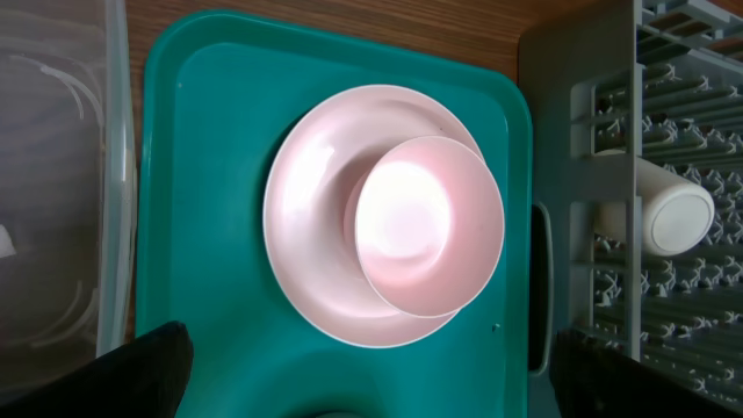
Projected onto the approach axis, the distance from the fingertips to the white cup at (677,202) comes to 169 millimeters.
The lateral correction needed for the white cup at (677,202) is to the right.
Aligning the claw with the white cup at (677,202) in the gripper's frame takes 216 millimeters to the right and 39 millimeters down.
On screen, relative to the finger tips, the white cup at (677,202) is higher.
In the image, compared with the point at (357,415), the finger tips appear higher.
